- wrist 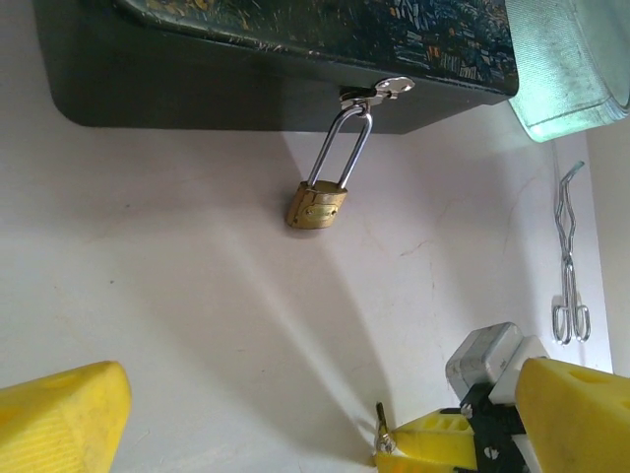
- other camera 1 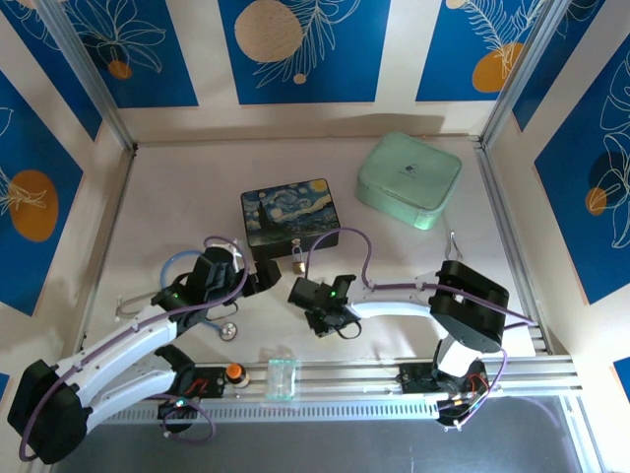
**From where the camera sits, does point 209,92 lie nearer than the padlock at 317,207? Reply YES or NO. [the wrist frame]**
YES

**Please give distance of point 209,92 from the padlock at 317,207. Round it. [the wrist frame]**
about 8 cm

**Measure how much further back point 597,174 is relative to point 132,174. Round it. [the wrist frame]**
about 47 cm

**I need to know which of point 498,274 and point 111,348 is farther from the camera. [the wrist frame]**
point 498,274

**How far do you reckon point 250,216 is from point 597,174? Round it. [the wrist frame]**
about 68 cm

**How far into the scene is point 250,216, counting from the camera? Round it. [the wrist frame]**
about 21 cm

